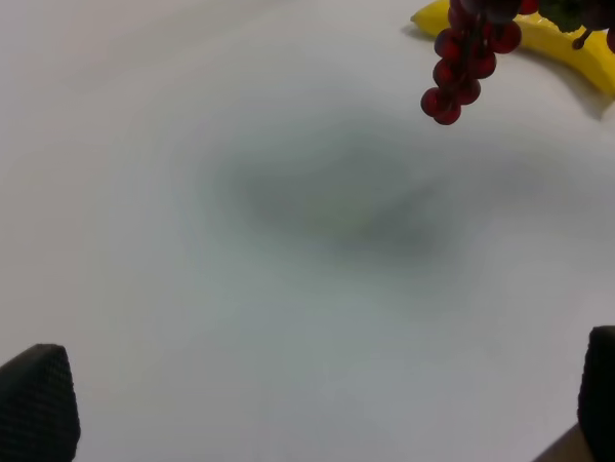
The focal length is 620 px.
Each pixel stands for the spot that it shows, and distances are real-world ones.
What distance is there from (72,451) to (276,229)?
0.321m

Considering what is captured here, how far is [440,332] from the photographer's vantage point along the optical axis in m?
0.394

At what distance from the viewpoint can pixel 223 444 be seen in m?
0.355

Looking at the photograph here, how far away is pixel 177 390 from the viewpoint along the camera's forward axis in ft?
1.220

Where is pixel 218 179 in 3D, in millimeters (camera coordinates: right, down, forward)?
(-65, -38, 460)

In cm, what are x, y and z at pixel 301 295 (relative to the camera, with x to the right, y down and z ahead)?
(-0.4, 4.2, 40.9)

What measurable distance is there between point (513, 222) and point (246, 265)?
189 mm

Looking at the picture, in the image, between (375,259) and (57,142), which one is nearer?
(375,259)

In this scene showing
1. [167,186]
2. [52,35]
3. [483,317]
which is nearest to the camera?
[483,317]

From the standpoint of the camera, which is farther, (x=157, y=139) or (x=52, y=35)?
(x=52, y=35)

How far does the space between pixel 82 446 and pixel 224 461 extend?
8.0 cm

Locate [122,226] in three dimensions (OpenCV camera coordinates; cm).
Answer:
(-12.8, -0.3, 43.5)

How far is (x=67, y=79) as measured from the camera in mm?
515

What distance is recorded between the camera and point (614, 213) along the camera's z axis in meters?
0.448

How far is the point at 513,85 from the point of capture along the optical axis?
0.518m

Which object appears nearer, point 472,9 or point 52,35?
point 472,9

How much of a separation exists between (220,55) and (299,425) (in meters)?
0.320

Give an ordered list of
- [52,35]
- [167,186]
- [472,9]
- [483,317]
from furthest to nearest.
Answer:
[52,35], [167,186], [483,317], [472,9]

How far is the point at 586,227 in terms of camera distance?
0.440m

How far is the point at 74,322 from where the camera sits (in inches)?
15.55

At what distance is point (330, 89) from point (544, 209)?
192 mm

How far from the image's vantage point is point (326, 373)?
0.379 m

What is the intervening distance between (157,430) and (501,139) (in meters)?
0.325
